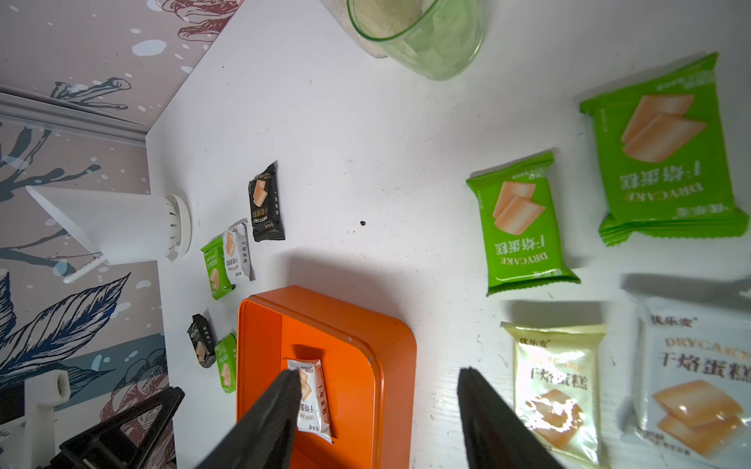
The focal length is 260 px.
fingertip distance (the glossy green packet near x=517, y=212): 13.2 centimetres
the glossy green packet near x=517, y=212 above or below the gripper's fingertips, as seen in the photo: above
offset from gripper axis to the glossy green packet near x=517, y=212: 9.0 centimetres to the right, then 2.3 centimetres up
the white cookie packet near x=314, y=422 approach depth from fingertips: 10.2 centimetres
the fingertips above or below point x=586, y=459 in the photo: above
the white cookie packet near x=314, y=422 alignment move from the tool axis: 6.6 centimetres to the left, then 20.5 centimetres down
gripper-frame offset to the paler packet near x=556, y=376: 10.9 centimetres to the right, then 5.6 centimetres down, then 4.4 centimetres forward
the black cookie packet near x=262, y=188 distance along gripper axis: 25.4 centimetres
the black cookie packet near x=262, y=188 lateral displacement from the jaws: 14.4 centimetres to the left
